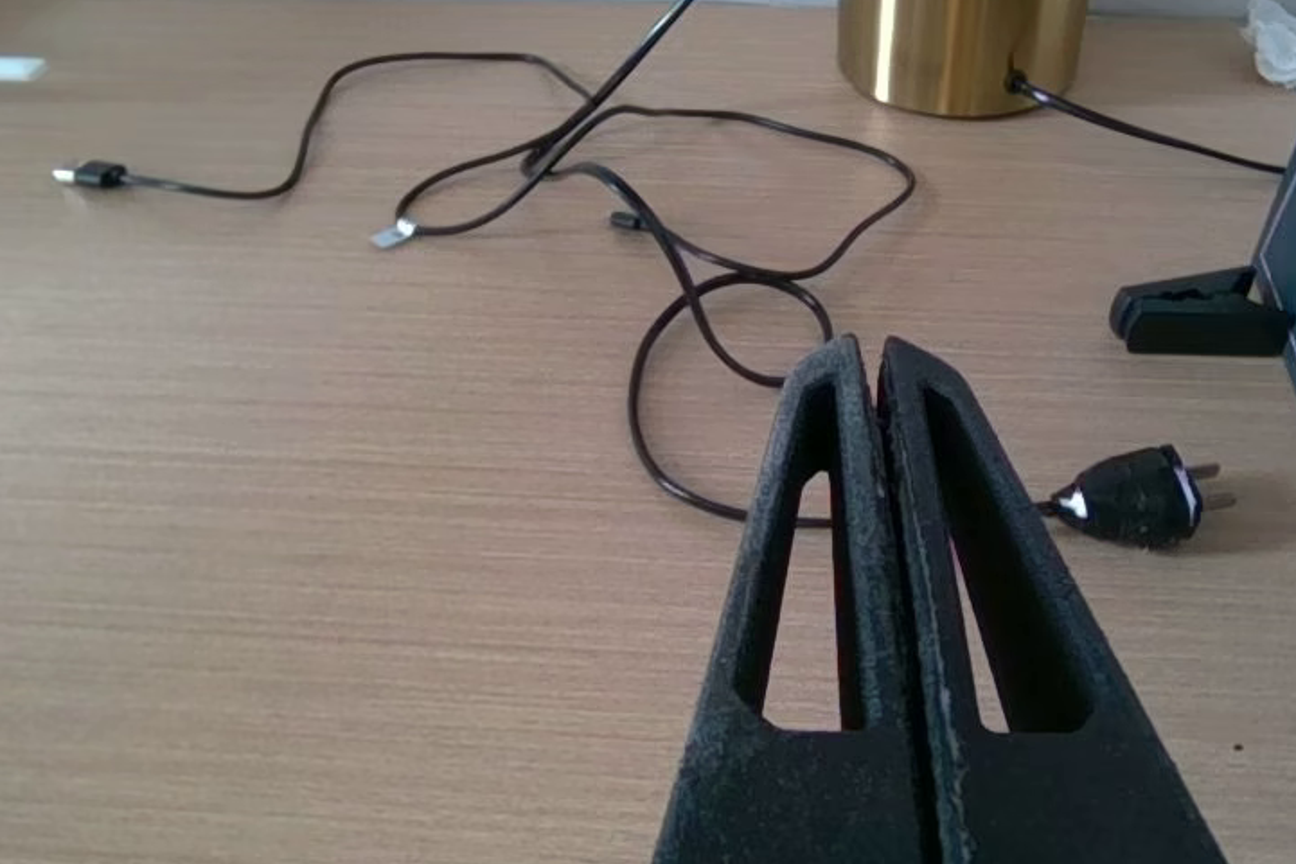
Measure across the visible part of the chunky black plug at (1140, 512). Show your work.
True size ≈ 3.3 cm
Edge pixels: (1113, 456), (1160, 551)
Size in pixels = √((1160 - 1113)² + (551 - 456)²) = 106 px
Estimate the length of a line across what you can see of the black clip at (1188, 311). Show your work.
True size ≈ 6.4 cm
Edge pixels: (1111, 311), (1287, 311)
Size in pixels = 1287 - 1111 = 176 px
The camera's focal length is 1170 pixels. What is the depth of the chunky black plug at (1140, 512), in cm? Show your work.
Distance from the camera = focal length × true size / size in pixels = 1170 × 3.3 / 106 = 36.4 cm
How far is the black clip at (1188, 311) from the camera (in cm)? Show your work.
Distance from the camera = focal length × true size / size in pixels = 1170 × 6.4 / 176 = 42.5 cm
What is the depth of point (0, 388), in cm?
42.5
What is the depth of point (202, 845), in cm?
30.5
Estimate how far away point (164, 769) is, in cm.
31.9
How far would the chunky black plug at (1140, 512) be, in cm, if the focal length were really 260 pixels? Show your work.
Distance from the camera = focal length × true size / size in pixels = 260 × 3.3 / 106 = 8.1 cm
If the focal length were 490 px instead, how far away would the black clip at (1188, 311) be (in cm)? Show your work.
Distance from the camera = focal length × true size / size in pixels = 490 × 6.4 / 176 = 17.8 cm
